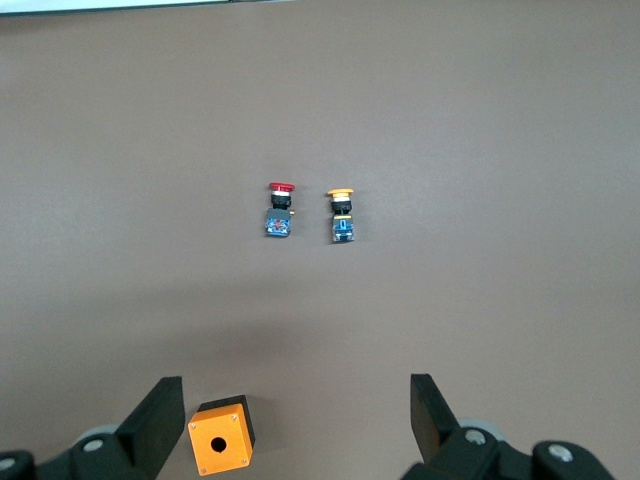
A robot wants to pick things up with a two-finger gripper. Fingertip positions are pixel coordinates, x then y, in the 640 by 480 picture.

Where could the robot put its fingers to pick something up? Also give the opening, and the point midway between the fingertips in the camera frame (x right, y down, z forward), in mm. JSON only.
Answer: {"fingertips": [[326, 216], [357, 215]], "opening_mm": 47, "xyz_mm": [29, -39, 583]}

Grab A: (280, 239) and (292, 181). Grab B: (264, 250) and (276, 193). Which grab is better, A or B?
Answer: A

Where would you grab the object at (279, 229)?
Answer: [[262, 208], [298, 211]]

